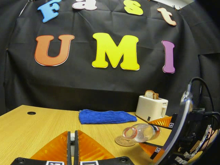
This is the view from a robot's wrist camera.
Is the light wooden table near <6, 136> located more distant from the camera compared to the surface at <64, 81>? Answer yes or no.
No
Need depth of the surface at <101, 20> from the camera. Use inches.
28.1
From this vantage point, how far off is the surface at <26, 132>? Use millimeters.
262
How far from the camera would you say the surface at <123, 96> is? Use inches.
27.8
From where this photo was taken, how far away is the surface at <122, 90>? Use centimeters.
70.1
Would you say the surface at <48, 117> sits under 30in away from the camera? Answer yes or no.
Yes
